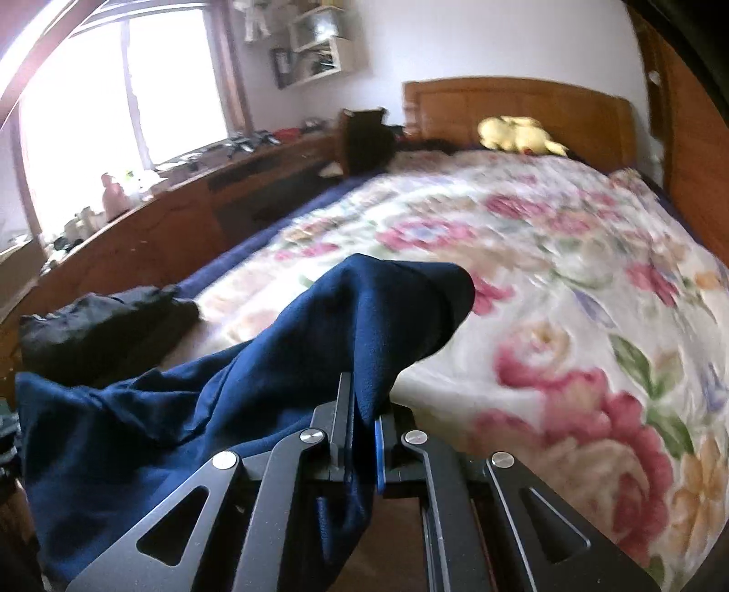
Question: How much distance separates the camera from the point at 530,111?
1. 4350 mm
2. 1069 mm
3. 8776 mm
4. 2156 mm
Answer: 2

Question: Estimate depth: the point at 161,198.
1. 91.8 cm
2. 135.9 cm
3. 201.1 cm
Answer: 1

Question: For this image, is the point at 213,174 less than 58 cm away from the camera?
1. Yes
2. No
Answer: 2

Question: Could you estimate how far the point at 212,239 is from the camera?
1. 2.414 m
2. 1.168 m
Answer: 2

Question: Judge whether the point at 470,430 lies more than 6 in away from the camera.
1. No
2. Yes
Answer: 2

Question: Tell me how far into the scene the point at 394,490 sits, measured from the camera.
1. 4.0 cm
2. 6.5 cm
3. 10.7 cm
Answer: 2

